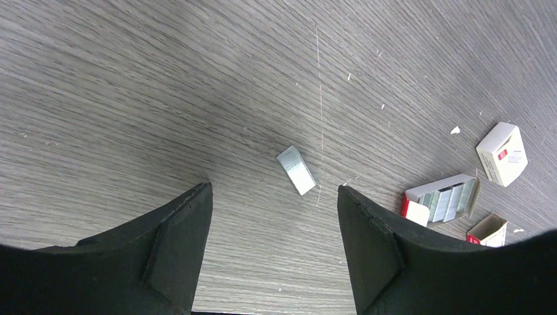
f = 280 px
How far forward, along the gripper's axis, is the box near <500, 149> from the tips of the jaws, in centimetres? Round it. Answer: about 7 centimetres
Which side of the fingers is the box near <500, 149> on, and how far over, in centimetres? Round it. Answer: 18 centimetres to the right
